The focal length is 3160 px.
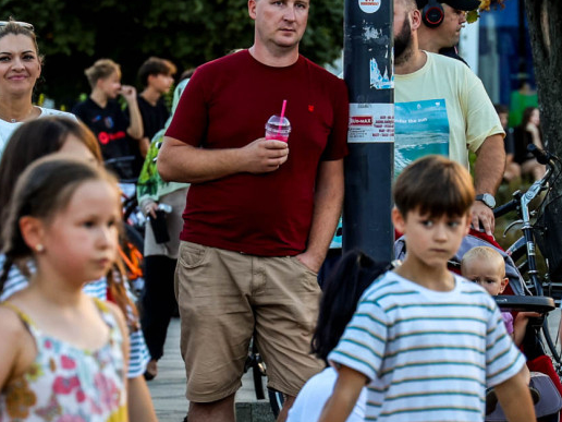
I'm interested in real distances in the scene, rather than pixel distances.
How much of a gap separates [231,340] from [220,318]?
0.11 metres

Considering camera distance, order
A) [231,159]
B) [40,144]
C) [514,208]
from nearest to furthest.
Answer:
[40,144] → [231,159] → [514,208]

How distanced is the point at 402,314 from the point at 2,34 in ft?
15.3

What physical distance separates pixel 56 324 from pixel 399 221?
177 centimetres

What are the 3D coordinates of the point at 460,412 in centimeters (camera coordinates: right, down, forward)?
(46, 52, 814)

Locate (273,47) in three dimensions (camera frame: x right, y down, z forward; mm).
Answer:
(-28, -636, 12300)

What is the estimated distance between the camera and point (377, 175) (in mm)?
12191

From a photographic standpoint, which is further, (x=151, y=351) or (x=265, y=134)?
(x=151, y=351)

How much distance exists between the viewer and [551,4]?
60.8 ft

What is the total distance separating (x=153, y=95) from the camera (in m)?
30.0

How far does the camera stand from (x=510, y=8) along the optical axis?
45609 millimetres

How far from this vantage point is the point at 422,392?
810cm

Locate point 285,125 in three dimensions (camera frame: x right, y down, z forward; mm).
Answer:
(19, -322, 11991)

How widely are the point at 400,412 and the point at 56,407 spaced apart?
1.48 m

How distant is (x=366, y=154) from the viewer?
481 inches

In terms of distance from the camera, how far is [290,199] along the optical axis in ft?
40.1

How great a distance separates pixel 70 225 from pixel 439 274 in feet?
5.33

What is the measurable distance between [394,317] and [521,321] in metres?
4.32

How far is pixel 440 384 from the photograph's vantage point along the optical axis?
8.12 m

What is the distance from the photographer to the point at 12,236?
23.7ft

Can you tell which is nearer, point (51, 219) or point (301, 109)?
point (51, 219)

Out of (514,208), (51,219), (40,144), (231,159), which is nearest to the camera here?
(51,219)
